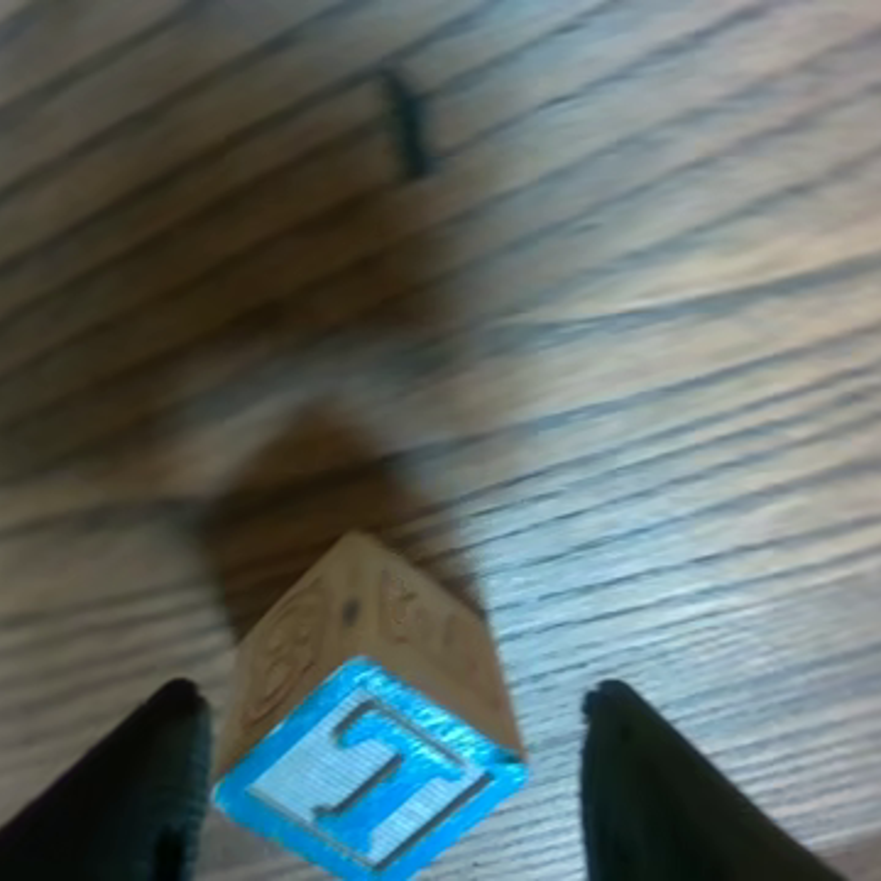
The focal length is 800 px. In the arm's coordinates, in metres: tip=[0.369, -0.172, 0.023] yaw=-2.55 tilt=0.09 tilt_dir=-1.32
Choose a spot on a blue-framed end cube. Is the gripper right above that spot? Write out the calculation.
Blue-framed end cube: at (368, 781)
Where the gripper would land: (377, 723)
Error right in the picture ≈ 0.000 m
Error up in the picture ≈ -0.009 m
Picture right, in the arm's axes = (cos(yaw), sin(yaw)) = (cos(-2.55), sin(-2.55)) = (-0.830, -0.558)
Picture up, in the arm's axes = (-sin(yaw), cos(yaw)) = (0.558, -0.830)
Move = error right × picture right + error up × picture up = 0.000 × (-0.830, -0.558) + (-0.009) × (0.558, -0.830) = (-0.005, 0.007) m
New position = tip + move = (0.369, -0.172) + (-0.005, 0.007) = (0.364, -0.165) m
Length of the move = √((-0.005)² + 0.007²) = 0.009 m
Lined up (within 0.02 m)? 0.009 < 0.02, so yes
